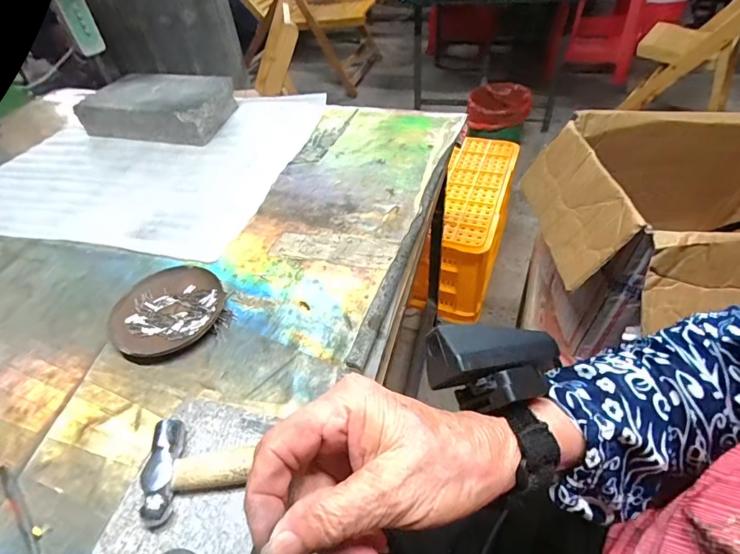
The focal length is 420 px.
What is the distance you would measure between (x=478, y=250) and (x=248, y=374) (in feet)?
2.12

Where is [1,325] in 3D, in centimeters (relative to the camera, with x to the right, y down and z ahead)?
(-39.9, 5.2, 45.7)

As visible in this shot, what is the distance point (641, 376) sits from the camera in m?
0.25

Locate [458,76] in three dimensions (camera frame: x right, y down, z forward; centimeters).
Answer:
(49.8, -112.7, 237.2)

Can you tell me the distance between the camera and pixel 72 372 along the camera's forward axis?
15.71 inches

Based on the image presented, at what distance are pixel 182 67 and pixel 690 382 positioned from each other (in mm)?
1825

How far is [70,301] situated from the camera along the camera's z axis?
48.1cm

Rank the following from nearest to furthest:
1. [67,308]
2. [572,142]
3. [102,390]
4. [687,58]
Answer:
1. [102,390]
2. [67,308]
3. [572,142]
4. [687,58]

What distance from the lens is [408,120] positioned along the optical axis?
0.71 metres

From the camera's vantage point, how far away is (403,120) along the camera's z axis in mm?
714

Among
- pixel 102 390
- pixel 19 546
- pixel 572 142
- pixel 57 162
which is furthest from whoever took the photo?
pixel 57 162

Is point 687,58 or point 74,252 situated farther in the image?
point 687,58

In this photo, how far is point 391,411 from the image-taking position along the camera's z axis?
0.19m

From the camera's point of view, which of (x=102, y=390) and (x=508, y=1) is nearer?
(x=102, y=390)

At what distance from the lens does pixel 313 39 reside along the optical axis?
1.91 meters

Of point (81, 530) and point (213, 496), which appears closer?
point (213, 496)

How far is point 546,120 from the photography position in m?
1.82

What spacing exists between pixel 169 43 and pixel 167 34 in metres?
0.03

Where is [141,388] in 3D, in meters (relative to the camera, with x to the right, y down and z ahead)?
(-0.211, 0.103, 0.389)

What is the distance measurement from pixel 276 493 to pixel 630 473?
0.644ft

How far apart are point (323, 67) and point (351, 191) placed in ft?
5.67

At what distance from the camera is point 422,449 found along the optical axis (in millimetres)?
180

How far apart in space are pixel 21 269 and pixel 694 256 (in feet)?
2.46
